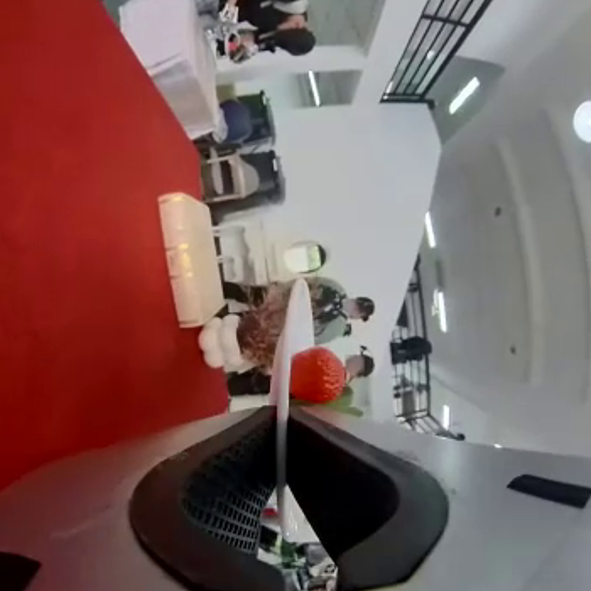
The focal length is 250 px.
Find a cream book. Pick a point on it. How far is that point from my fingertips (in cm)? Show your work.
Where the fingertips would meet: pixel (292, 400), depth ~ 11.0 cm
Cream book: pixel (183, 259), depth ~ 39.0 cm
Ahead = object depth - fingertip depth = 39.0 - 11.0 = 28.0 cm
Right of the fingertips ~ -15.3 cm
Down from the fingertips ~ -9.1 cm
Distance = sqrt(ahead**2 + right**2 + down**2) = sqrt(28.0**2 + (-15.3)**2 + (-9.1)**2) = 33.2 cm
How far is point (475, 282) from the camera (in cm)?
500.5
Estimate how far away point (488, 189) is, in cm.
422.8
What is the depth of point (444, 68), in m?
2.647
